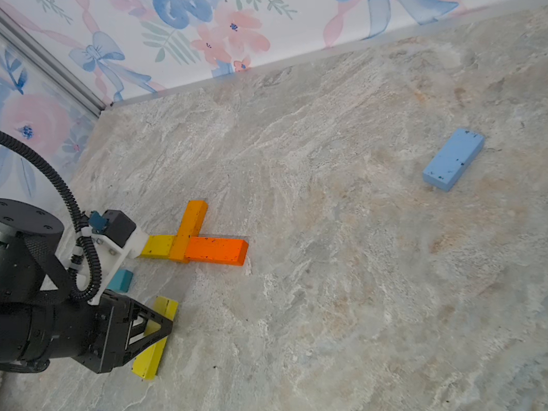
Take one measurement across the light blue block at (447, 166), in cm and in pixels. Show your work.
Real size ≈ 6.8 cm
Edges: (433, 185), (473, 132)
Size in pixels = √((473 − 433)² + (185 − 132)²) = 66 px
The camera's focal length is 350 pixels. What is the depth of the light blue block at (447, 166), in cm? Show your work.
Depth = focal length × real size ÷ size in pixels = 350 × 6.8 ÷ 66 = 36.1 cm
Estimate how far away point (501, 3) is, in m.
0.44
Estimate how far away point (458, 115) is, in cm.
39.6
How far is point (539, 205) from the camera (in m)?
0.32
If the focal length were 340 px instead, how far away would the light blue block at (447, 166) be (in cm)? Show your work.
Depth = focal length × real size ÷ size in pixels = 340 × 6.8 ÷ 66 = 35.0 cm
